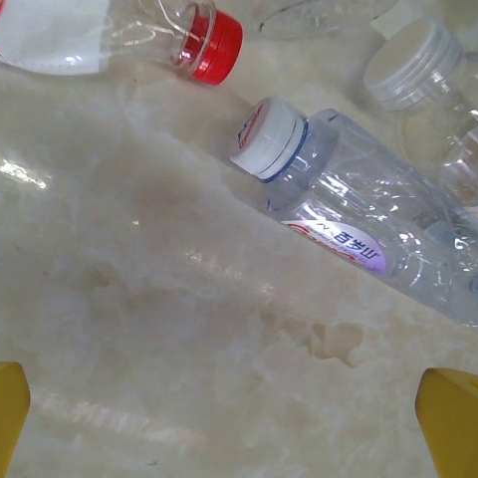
Ranked by vertical place in the image, with rank 1 nearest the top edge, which of the ribbed-cap bottle at pixel (x=465, y=129) or the red-capped bottle at pixel (x=106, y=30) has the higher-numbered rank?
The ribbed-cap bottle
Putting the ribbed-cap bottle at pixel (x=465, y=129) into the spot the red-capped bottle at pixel (x=106, y=30) currently occupies means moving it which way in the image, right or left?
Left
In pixel coordinates where y counts downward from the top row, which of the ribbed-cap bottle at pixel (x=465, y=129) or the red-capped bottle at pixel (x=106, y=30) has the smaller y value?
The red-capped bottle
A bar sliding in from the left side of the image would reach which one last, the red-capped bottle at pixel (x=106, y=30) or the ribbed-cap bottle at pixel (x=465, y=129)?
The ribbed-cap bottle
